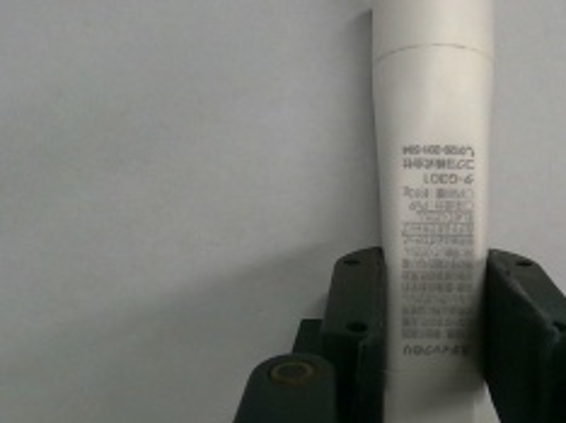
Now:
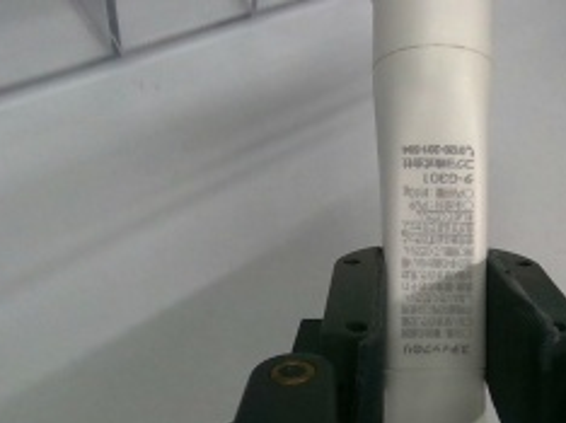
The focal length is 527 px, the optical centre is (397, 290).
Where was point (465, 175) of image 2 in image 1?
moved
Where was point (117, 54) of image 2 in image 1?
out of view
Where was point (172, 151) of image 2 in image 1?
out of view
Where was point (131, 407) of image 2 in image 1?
out of view
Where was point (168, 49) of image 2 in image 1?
out of view
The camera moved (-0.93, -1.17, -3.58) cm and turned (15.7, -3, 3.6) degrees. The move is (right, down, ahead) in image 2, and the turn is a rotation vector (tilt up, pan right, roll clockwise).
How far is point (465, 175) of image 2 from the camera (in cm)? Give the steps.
Match in image 1: it moved, so can't triangulate
Depth ≈ 9.1 cm
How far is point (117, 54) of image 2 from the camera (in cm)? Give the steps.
Match in image 1: out of view, so can't triangulate
Depth ≈ 13.6 cm
